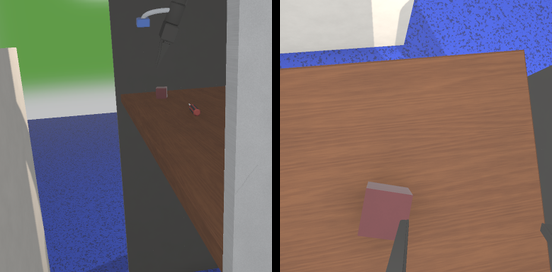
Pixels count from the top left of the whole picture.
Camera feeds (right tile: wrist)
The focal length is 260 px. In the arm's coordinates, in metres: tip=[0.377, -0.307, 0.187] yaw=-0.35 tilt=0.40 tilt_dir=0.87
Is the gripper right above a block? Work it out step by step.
Block: at (384, 210)
Where the gripper would land: (434, 190)
Error right in the picture ≈ -0.045 m
Error up in the picture ≈ -0.009 m
Picture right, in the arm's axes = (cos(yaw), sin(yaw)) = (cos(-0.35), sin(-0.35)) = (0.939, -0.343)
Picture up, in the arm's axes = (-sin(yaw), cos(yaw)) = (0.343, 0.939)
Move = error right × picture right + error up × picture up = -0.045 × (0.939, -0.343) + (-0.009) × (0.343, 0.939) = (-0.045, 0.007) m
Target = tip + move = (0.377, -0.307) + (-0.045, 0.007) = (0.332, -0.300) m
Length of the move = √((-0.045)² + 0.007²) = 0.046 m
Lined up (within 0.02 m)? 0.046 ≥ 0.02, so no
